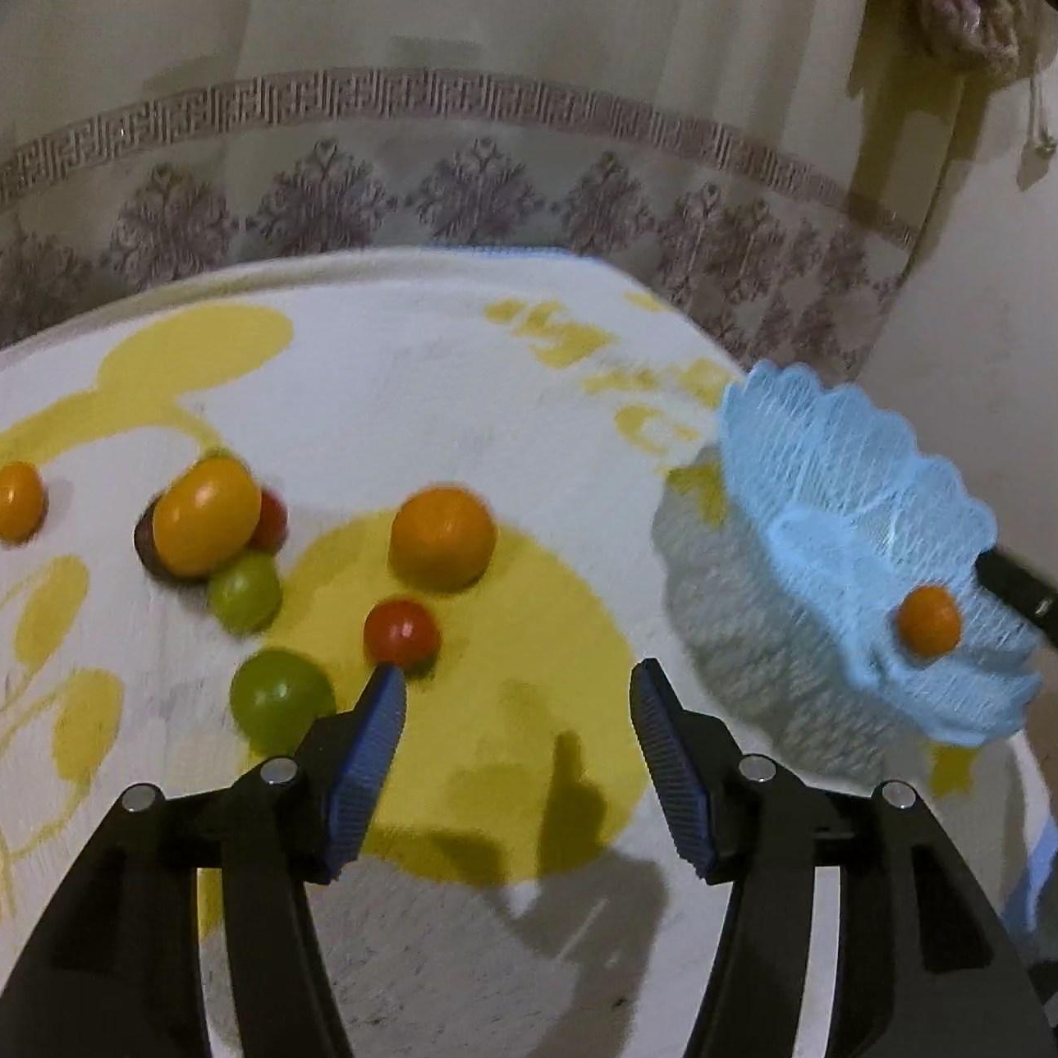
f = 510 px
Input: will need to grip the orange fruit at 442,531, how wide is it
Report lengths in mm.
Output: 39 mm.
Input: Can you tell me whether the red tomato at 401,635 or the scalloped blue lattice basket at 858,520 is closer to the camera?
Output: The red tomato.
